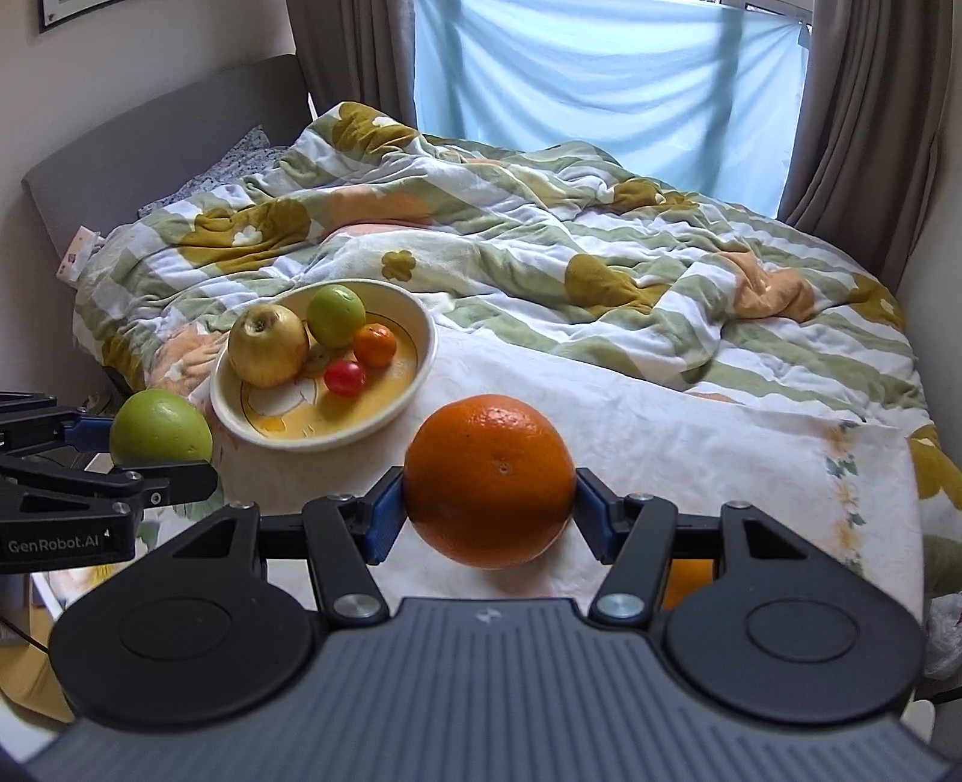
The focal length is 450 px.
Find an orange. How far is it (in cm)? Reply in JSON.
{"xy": [489, 471], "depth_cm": 11.6}
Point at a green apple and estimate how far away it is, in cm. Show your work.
Pixel: (335, 310)
Opposite edges: (316, 340), (353, 292)
Size in the image = √((353 - 316)² + (340 - 292)²) = 61 px
Actual size ≈ 5.1 cm
Distance from the camera = focal length × actual size / size in the image = 450 × 5.1 / 61 = 37.6 cm
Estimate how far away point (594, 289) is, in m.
0.698
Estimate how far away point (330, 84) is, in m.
1.289
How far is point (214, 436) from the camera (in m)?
0.319
